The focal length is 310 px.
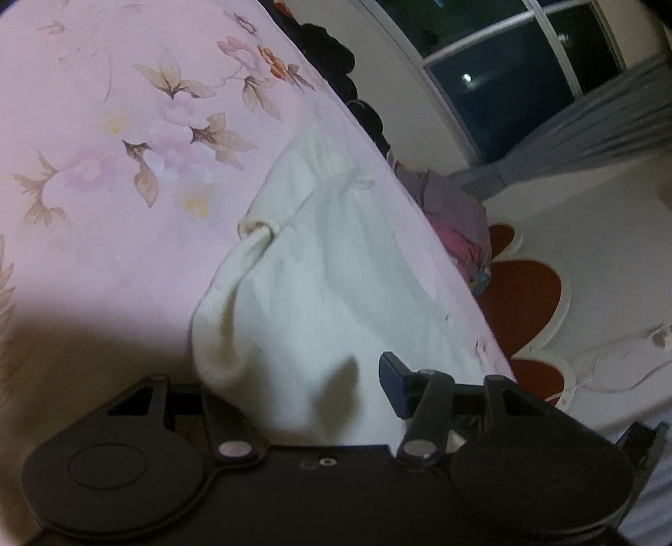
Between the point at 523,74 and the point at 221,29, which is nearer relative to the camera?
the point at 221,29

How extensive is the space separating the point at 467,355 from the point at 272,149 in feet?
1.333

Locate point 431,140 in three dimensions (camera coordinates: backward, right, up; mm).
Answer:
(-1678, 616, 880)

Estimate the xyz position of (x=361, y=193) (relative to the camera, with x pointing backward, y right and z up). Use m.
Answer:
(-0.297, 0.031, 0.090)

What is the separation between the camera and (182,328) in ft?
0.379

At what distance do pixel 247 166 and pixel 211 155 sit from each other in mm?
27

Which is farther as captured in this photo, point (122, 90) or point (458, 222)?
point (458, 222)

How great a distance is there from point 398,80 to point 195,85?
1737 millimetres

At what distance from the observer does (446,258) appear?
50.6 centimetres

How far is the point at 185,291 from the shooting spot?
0.122 m

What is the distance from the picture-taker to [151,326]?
0.105 meters

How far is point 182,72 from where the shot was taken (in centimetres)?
15.8

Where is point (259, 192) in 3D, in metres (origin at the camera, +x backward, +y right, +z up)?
(-0.183, -0.043, 0.057)

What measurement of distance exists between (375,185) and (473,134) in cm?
174.0

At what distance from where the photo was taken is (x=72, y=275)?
0.083 meters

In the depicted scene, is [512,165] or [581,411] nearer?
[581,411]

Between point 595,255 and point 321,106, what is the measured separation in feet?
5.723

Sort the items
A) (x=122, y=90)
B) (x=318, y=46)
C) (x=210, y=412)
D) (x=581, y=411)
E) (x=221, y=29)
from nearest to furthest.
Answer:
(x=210, y=412) < (x=122, y=90) < (x=221, y=29) < (x=581, y=411) < (x=318, y=46)

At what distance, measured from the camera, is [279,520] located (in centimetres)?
4.1

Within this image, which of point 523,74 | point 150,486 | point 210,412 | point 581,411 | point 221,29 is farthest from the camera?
point 523,74

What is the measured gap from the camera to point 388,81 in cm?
148.7

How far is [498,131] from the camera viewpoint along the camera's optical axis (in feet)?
5.150

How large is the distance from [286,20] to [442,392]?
1380 mm
